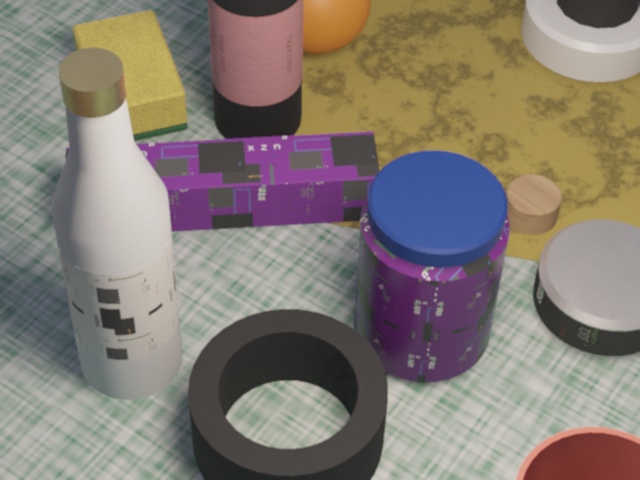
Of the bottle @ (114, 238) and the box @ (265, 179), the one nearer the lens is the bottle.
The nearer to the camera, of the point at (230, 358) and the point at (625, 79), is the point at (230, 358).
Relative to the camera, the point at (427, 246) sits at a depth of 0.734 m.
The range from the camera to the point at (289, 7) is 0.860 m.
